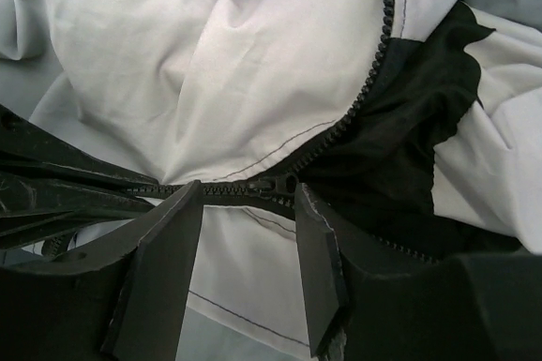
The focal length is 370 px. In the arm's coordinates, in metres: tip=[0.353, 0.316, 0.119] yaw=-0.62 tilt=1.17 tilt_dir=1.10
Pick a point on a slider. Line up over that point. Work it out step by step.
Slider: at (278, 185)
Spot straight below the gripper: (267, 199)
Gap right in the image ≈ 0.005 m
Gap up in the image ≈ 0.006 m
Image right, in the arm's axes = (cos(yaw), sin(yaw)) = (cos(-0.62), sin(-0.62)) = (0.814, -0.581)
Image up, in the arm's axes = (-sin(yaw), cos(yaw)) = (0.581, 0.814)
Move = gap right × image right + gap up × image up = 0.005 × (0.814, -0.581) + 0.006 × (0.581, 0.814) = (0.008, 0.002) m
Target = tip + move = (0.353, 0.316) + (0.008, 0.002) = (0.361, 0.318) m
Distance to move = √(0.008² + 0.002²) = 0.008 m
Lined up before moving (within 0.02 m)? 0.008 < 0.02, so yes
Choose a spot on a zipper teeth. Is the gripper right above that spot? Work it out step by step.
Zipper teeth: at (376, 60)
Spot straight below the gripper: (267, 199)
Gap right in the image ≈ 0.053 m
Gap up in the image ≈ 0.049 m
Image right, in the arm's axes = (cos(yaw), sin(yaw)) = (cos(-0.62), sin(-0.62)) = (0.814, -0.581)
Image up, in the arm's axes = (-sin(yaw), cos(yaw)) = (0.581, 0.814)
Move = gap right × image right + gap up × image up = 0.053 × (0.814, -0.581) + 0.049 × (0.581, 0.814) = (0.072, 0.009) m
Target = tip + move = (0.353, 0.316) + (0.072, 0.009) = (0.425, 0.325) m
Distance to move = √(0.072² + 0.009²) = 0.073 m
Lined up (within 0.02 m)? 0.073 ≥ 0.02, so no
